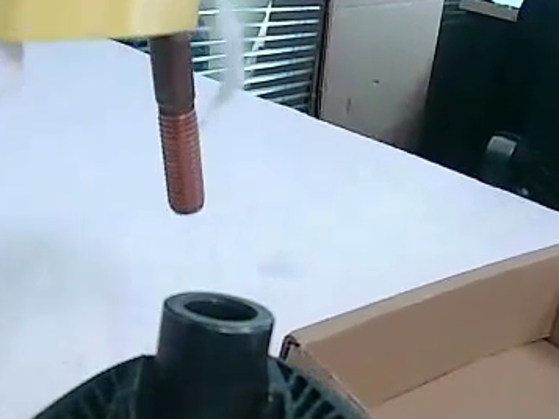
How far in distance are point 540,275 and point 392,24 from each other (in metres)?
0.94

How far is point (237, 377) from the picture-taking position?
0.379ft

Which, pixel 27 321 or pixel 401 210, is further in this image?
pixel 401 210

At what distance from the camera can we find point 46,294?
0.948ft

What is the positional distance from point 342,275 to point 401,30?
934 mm

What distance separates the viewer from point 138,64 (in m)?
0.60

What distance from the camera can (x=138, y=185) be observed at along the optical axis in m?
0.40

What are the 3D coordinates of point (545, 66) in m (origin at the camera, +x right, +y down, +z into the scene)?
(0.270, -0.145, 0.760)

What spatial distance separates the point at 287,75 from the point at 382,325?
89.2cm

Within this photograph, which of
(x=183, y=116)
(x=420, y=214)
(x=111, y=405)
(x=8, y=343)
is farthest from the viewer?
(x=420, y=214)

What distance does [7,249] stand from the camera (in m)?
0.31

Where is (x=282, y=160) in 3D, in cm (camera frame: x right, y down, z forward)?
(0.2, -3.1, 45.4)

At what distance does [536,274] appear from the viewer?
27.5cm

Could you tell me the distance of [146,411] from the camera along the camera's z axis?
120mm

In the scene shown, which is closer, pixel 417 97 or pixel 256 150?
pixel 256 150

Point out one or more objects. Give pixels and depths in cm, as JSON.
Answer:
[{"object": "matt black tubular sleeve", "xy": [210, 347], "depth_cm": 11.3}]

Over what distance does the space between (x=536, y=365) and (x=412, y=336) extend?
7.6 cm

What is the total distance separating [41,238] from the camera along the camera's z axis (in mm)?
326
